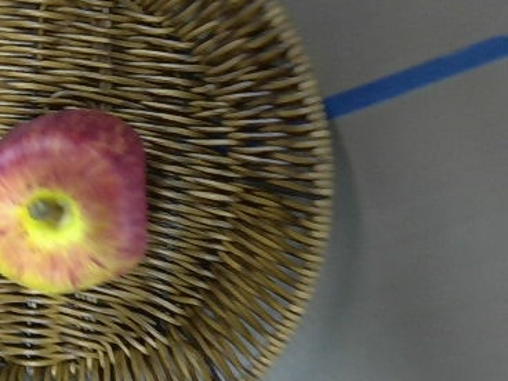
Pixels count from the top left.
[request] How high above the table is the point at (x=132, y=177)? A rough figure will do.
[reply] Its height is 6 centimeters.
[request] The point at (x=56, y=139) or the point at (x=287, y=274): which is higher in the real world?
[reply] It's the point at (x=56, y=139).
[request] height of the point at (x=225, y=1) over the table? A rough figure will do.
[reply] Its height is 3 centimeters.
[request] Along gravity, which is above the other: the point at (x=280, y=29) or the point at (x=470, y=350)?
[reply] The point at (x=280, y=29) is higher.
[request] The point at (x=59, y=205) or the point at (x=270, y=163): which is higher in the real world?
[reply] The point at (x=59, y=205) is higher.
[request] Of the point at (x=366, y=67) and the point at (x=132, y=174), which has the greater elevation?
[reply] The point at (x=132, y=174) is higher.
